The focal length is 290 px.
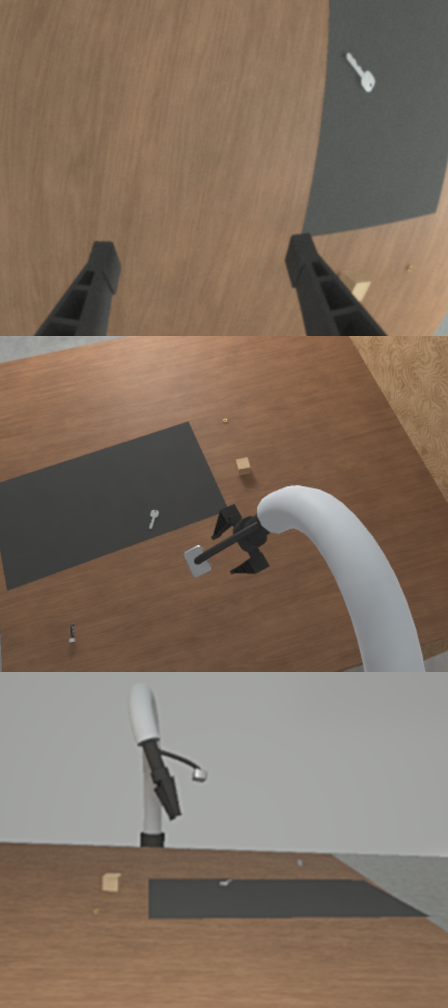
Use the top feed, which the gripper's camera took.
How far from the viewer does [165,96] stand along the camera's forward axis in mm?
219

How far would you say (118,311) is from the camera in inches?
9.98

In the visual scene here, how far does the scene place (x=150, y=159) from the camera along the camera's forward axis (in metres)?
0.228

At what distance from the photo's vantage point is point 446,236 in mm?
450

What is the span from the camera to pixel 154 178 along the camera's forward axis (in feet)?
0.765

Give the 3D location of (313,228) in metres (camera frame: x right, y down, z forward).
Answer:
(0.097, 0.067, 0.305)

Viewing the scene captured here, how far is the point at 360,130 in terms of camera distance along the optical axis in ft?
0.970

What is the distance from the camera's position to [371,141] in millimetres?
305

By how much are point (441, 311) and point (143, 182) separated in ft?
2.734

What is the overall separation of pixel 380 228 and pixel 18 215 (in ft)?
1.351

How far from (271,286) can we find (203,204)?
0.445 ft

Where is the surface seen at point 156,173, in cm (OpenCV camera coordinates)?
(-5.4, 0.5, 23.3)

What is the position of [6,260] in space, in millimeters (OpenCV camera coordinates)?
(-193, 90, 205)

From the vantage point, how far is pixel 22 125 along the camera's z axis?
186 mm

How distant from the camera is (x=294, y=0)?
0.770 ft
